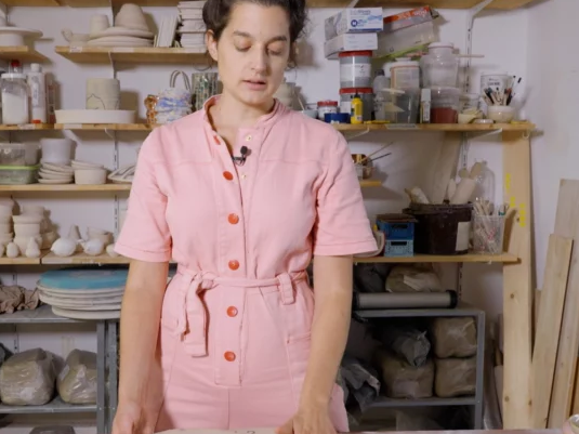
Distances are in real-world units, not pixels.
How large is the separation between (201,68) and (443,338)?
166cm

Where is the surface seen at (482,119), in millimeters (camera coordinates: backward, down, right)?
(-3080, -437, 855)

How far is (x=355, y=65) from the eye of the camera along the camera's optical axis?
296 centimetres

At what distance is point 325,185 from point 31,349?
7.43 ft

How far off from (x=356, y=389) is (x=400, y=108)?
124 cm

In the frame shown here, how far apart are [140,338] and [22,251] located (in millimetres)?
1661

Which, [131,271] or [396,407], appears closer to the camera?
[131,271]

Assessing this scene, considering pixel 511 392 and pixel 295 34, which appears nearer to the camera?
pixel 295 34

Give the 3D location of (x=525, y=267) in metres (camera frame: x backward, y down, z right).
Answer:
(-3.08, 0.23, 1.04)

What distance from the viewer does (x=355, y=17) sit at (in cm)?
290

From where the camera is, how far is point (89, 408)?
2.77 m

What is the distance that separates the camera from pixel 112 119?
2762mm

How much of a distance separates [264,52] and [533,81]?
7.38 ft

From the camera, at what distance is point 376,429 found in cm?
341

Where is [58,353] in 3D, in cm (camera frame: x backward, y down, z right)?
(-317, 69, -116)

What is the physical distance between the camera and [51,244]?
2.94 meters

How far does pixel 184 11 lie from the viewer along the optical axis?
9.38ft

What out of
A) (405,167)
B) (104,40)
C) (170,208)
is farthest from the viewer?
(405,167)

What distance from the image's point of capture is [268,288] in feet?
4.75

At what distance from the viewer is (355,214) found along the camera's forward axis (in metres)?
1.44

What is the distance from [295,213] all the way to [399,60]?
1803mm

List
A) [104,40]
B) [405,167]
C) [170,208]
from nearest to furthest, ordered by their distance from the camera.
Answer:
[170,208]
[104,40]
[405,167]

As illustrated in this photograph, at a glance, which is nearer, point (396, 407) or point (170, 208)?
point (170, 208)
